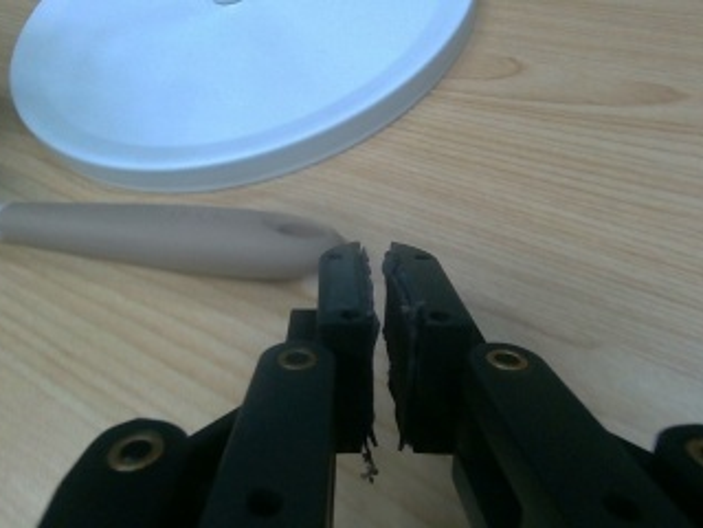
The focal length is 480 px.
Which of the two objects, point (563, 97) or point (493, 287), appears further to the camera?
point (563, 97)

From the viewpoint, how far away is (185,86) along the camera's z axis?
0.600 ft

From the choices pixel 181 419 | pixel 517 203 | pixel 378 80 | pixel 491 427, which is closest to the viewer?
pixel 491 427

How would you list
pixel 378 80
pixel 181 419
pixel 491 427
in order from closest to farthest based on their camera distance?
pixel 491 427 < pixel 181 419 < pixel 378 80

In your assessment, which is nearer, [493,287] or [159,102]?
[493,287]

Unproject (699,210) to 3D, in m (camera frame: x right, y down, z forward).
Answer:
(0.097, -0.015, 0.137)

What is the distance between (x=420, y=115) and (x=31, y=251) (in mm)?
146

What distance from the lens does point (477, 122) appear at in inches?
6.48

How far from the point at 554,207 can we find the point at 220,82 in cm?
12.8

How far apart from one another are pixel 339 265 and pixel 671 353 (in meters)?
0.086

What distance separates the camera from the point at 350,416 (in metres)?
0.079

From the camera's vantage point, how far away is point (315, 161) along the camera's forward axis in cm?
16.4

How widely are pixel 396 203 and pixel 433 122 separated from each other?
0.037 meters

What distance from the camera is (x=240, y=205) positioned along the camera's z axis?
0.161 m

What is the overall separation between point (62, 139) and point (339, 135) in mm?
106

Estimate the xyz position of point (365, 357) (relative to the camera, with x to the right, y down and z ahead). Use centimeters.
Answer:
(0.2, 1.5, 7.7)

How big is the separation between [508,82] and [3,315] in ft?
0.623

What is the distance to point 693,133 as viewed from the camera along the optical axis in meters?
0.150

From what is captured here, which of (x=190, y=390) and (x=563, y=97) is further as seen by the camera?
(x=563, y=97)

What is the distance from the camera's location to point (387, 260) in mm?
99

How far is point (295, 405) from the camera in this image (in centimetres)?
6.3

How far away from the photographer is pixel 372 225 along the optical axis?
149mm

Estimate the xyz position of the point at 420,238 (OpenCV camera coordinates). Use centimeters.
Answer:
(2.0, -0.8, 14.4)
